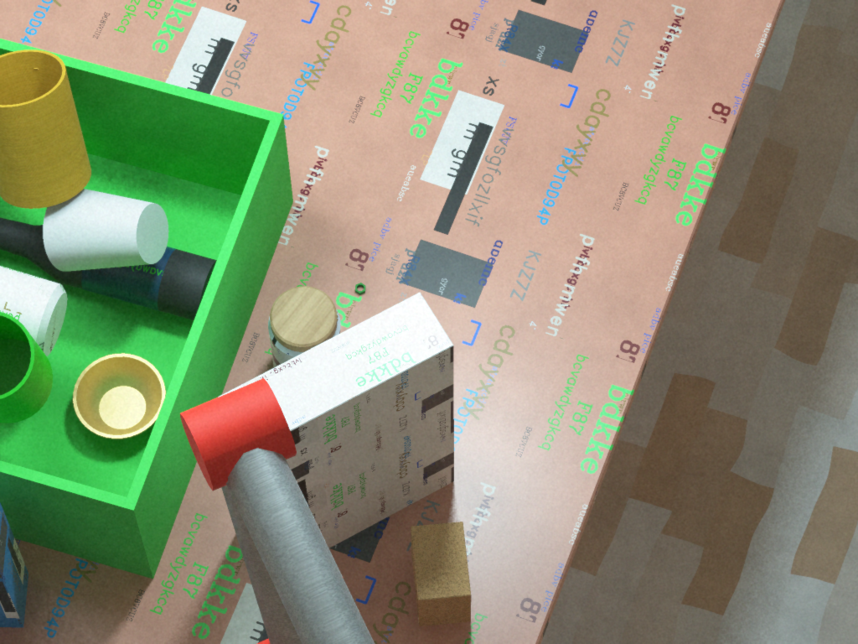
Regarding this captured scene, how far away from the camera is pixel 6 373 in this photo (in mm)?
2470

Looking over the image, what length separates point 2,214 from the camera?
2682 millimetres

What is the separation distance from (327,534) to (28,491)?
273 millimetres

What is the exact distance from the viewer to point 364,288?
8.670 feet

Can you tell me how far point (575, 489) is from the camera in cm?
256.0

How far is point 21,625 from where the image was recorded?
2503mm

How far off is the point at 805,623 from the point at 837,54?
2.437 ft

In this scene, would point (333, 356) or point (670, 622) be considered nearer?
point (333, 356)

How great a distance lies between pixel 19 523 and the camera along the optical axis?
8.206 ft

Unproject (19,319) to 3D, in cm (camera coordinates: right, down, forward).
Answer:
(-36.1, -0.2, 247.6)

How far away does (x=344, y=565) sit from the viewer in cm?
253.1

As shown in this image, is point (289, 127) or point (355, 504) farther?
point (289, 127)

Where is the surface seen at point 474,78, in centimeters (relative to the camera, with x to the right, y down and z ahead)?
(4.5, -23.8, 274.4)

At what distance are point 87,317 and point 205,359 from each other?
19.2cm

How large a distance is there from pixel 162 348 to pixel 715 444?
34.05 inches

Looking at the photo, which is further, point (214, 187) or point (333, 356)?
point (214, 187)

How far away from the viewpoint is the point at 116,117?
2621 millimetres
